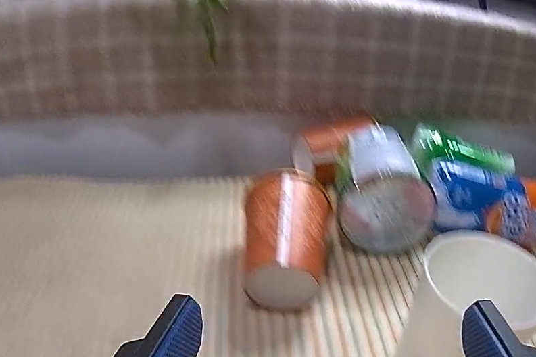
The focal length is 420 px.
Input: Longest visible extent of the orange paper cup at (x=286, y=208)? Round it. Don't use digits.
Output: ten centimetres
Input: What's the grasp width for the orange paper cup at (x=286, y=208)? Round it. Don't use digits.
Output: six centimetres
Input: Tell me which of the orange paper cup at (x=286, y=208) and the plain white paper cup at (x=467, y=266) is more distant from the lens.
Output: the orange paper cup
